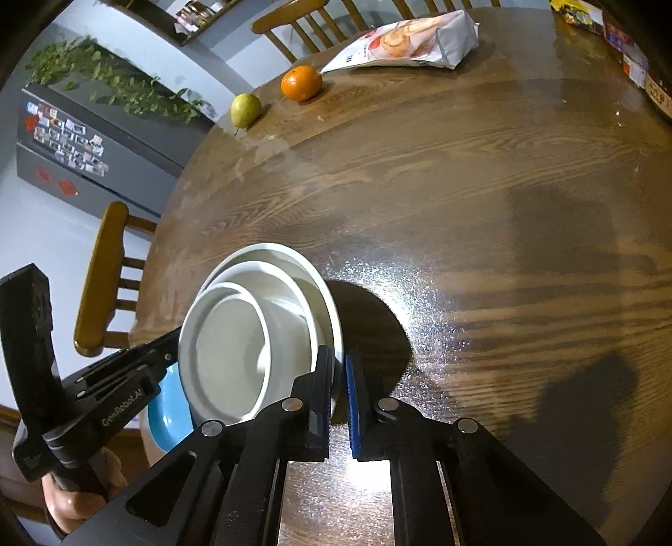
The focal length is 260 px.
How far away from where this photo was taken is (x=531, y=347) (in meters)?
0.111

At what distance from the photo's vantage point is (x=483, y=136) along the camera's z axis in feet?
0.513

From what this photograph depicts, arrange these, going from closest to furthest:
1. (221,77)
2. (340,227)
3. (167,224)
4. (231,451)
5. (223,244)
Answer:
(231,451)
(340,227)
(223,244)
(167,224)
(221,77)

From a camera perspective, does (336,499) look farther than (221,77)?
No

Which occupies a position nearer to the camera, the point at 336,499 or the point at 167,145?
the point at 336,499

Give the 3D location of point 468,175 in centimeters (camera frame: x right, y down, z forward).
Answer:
(9.8, -8.1, 15.7)

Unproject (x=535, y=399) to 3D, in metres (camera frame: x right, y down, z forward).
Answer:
(0.111, 0.062, 0.101)

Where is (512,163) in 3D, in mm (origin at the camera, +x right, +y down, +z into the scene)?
(130, -91, 140)

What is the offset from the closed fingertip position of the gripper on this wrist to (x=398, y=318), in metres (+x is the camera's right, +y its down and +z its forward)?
(0.040, -0.017, 0.029)

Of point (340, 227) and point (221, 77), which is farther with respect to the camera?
point (221, 77)

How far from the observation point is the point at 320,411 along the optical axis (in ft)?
0.258

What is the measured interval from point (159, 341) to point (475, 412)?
0.211m

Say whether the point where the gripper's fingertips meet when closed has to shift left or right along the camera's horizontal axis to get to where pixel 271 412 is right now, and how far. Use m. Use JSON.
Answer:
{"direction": "left", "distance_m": 0.021}

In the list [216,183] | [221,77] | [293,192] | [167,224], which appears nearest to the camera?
[293,192]

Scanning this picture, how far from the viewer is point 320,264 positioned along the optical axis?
20.2 cm

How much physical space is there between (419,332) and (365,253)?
0.068 metres

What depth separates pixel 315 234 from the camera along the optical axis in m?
0.213

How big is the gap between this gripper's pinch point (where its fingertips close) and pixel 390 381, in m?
0.044

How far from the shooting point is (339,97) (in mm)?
265

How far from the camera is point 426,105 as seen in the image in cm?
19.3

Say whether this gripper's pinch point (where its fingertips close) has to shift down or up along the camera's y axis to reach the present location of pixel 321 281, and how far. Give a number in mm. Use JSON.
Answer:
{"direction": "up", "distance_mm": 40}

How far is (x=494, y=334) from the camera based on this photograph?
0.409 ft

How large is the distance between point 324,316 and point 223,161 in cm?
38.2

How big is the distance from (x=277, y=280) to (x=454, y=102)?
22.6 centimetres

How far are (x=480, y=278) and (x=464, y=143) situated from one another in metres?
0.114

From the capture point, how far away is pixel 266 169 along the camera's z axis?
288 millimetres

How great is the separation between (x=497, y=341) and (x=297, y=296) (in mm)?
113
